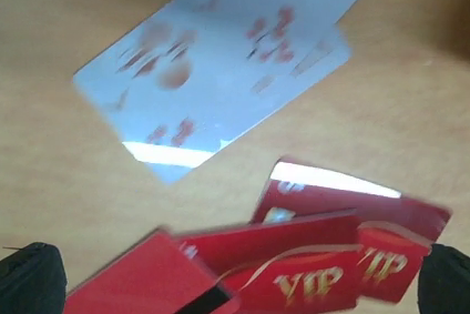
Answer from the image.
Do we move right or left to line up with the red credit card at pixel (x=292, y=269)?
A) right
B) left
A) right
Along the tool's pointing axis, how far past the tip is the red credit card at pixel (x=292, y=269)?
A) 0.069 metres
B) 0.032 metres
A) 0.069 metres
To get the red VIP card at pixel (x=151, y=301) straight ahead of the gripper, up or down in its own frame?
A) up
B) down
B) down
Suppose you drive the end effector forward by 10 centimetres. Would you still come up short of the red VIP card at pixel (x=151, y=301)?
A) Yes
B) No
B) No
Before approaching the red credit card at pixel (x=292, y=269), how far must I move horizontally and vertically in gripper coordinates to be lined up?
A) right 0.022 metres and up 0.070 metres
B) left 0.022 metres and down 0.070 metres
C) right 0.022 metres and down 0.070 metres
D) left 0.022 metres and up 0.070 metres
C) right 0.022 metres and down 0.070 metres
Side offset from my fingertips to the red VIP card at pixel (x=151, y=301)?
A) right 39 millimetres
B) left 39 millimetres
B) left 39 millimetres
